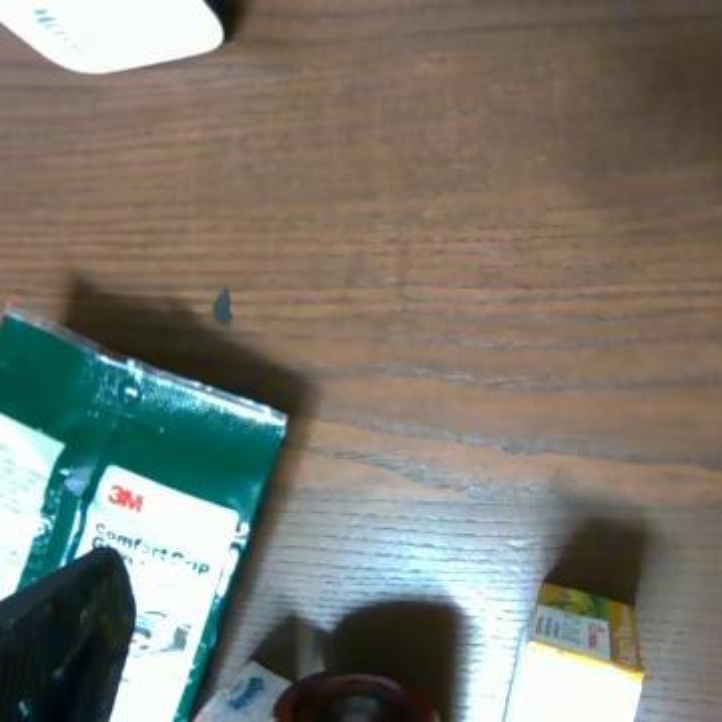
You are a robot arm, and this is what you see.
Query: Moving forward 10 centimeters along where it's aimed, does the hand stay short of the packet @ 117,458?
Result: yes
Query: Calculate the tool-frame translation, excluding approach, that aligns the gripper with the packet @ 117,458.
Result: left: 135 millimeters, down: 77 millimeters
